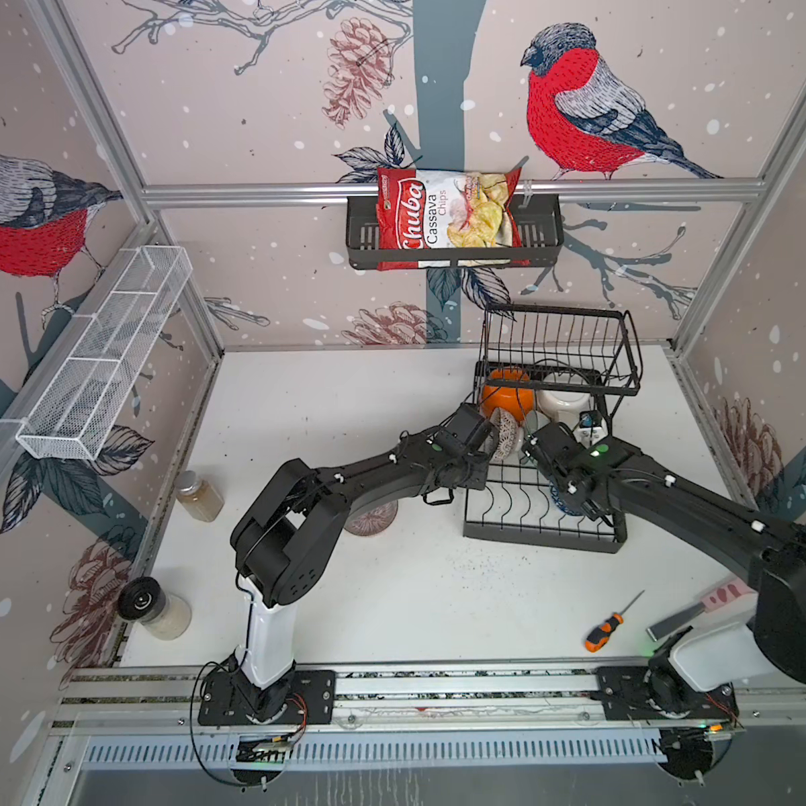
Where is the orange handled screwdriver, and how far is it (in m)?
(600, 637), 0.790 m
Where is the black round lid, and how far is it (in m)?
(141, 590), 0.742 m
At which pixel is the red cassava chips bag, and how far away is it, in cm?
(415, 207), 88.2 cm
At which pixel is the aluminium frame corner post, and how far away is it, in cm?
(48, 17), 71.4 cm
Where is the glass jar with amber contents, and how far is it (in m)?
(197, 496), 0.882 m
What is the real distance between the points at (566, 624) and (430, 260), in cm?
67.8
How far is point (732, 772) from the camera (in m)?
0.696
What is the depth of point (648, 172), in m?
0.946
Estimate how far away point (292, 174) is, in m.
0.935
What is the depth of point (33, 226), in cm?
71.7
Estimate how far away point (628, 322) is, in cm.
91.1
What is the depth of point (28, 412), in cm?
65.4
